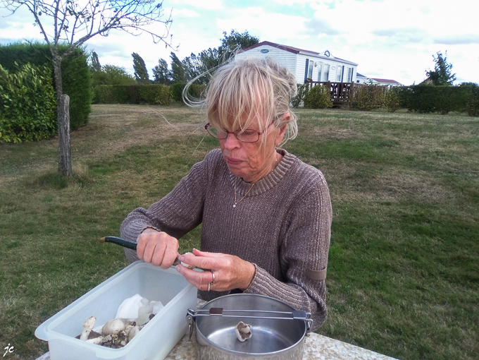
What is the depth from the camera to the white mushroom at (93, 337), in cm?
84.2
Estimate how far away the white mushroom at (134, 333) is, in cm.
87.9
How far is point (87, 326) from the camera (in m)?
0.871
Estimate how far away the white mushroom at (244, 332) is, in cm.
96.1
